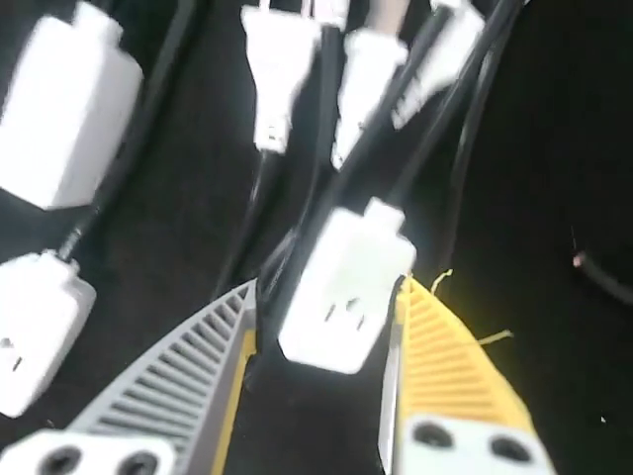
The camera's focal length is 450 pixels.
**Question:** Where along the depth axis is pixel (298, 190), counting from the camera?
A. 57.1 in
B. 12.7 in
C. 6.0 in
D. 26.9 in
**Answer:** C

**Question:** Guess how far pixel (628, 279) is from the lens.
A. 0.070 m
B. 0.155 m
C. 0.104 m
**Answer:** B

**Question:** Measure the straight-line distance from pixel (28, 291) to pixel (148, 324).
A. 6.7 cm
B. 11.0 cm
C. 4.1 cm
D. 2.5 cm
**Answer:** C

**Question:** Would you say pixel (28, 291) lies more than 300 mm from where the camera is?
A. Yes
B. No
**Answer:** B

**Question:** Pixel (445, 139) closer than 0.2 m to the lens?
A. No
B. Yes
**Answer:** B

